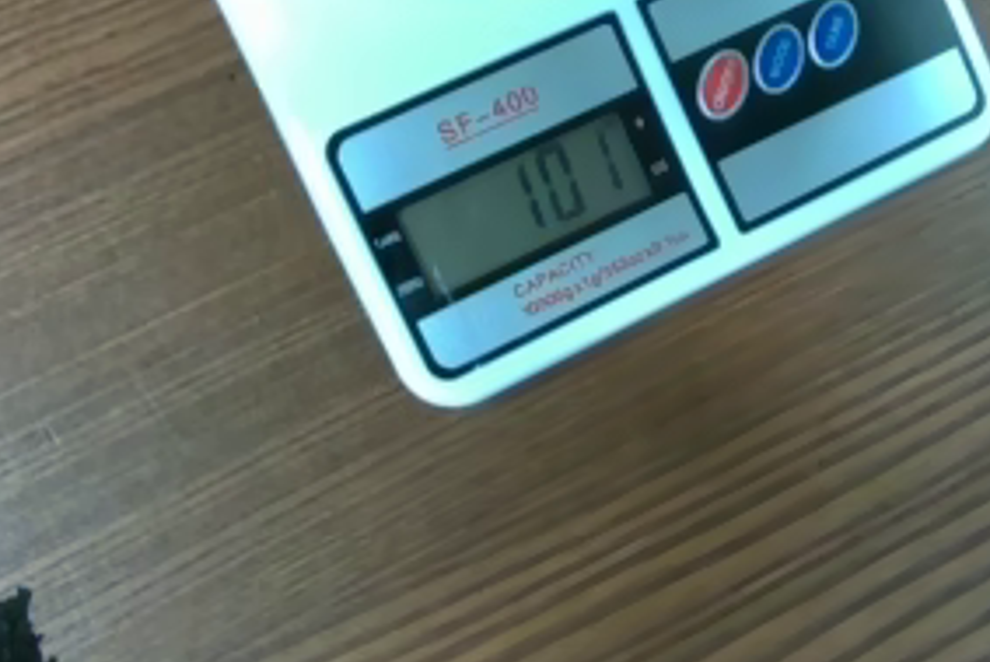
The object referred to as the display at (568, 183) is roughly 51 millimetres long.
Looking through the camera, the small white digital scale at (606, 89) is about 243 millimetres away.
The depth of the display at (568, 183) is 242 millimetres.
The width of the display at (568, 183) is 20 millimetres.
